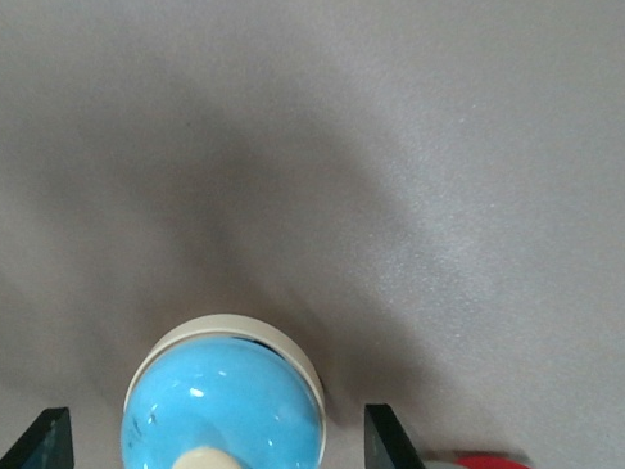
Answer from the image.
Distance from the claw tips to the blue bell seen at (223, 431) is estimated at 0.044 meters.
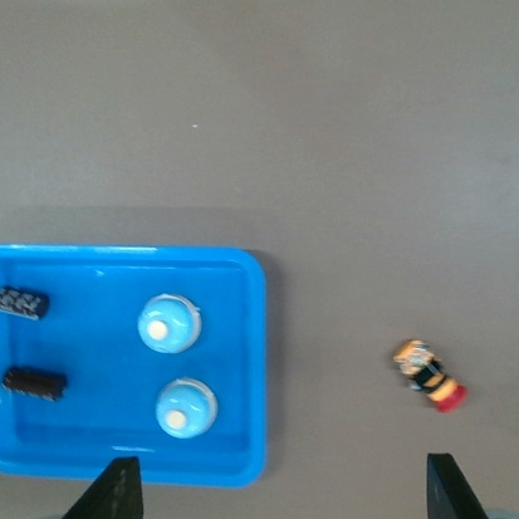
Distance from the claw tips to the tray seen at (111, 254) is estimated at 0.412 meters.
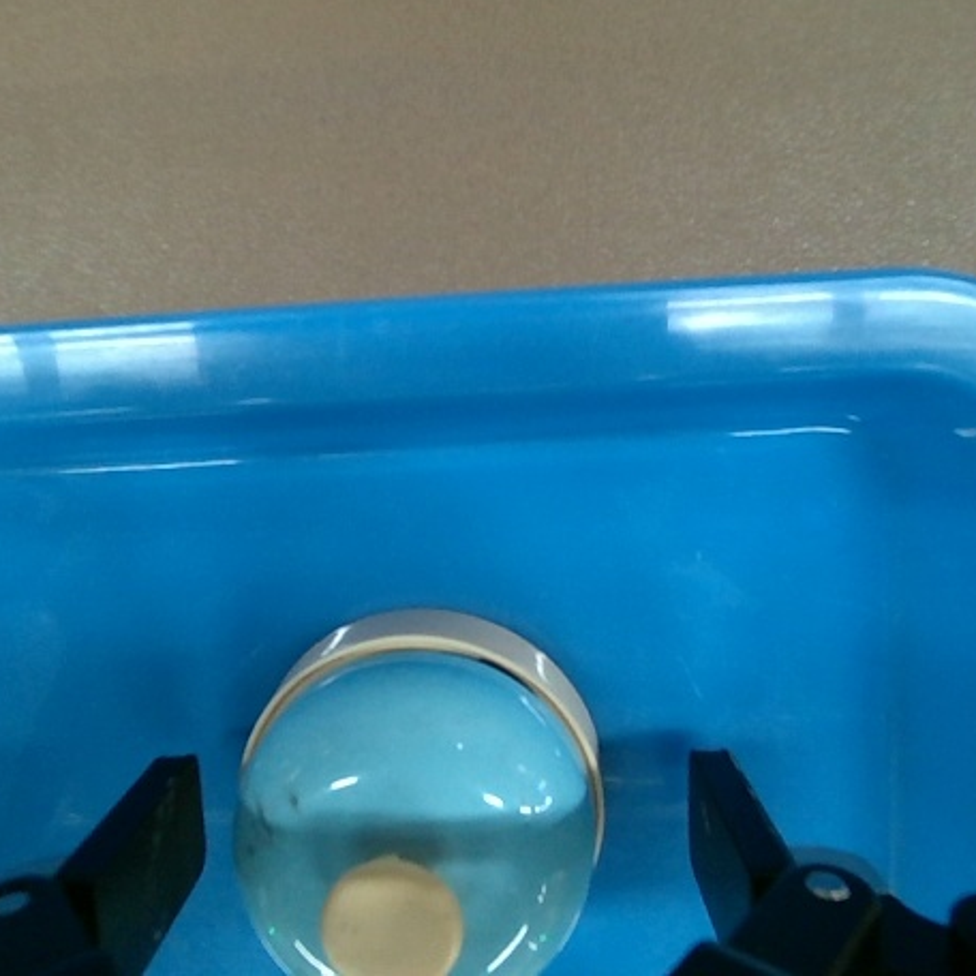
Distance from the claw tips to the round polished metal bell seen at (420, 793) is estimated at 0.047 meters.
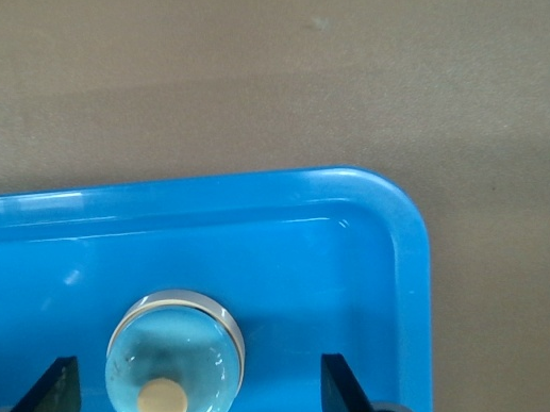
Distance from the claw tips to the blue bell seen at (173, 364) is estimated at 0.011 meters.
